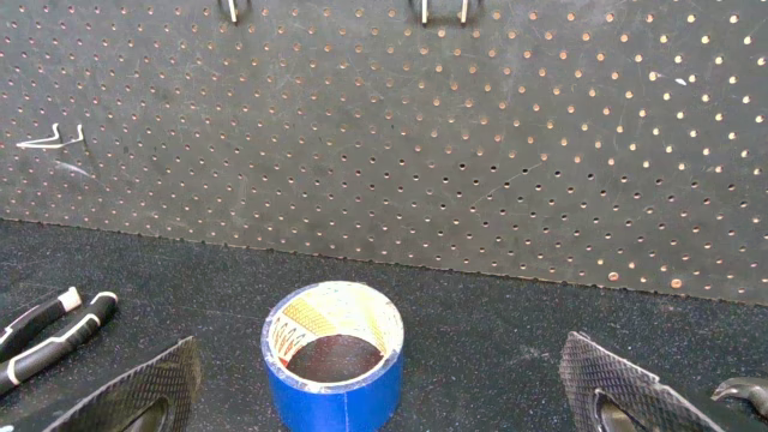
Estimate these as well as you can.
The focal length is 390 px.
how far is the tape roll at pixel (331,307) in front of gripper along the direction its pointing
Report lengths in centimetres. 14.2
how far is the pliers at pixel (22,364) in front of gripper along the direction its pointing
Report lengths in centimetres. 10.7
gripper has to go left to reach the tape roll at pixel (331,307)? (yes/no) yes
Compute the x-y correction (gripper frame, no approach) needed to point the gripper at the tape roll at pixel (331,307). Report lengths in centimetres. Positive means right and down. [-3.8, 11.3]
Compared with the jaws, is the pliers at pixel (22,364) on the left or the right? left
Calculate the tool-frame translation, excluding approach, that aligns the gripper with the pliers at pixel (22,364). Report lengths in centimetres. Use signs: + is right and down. [-24.4, 13.6]
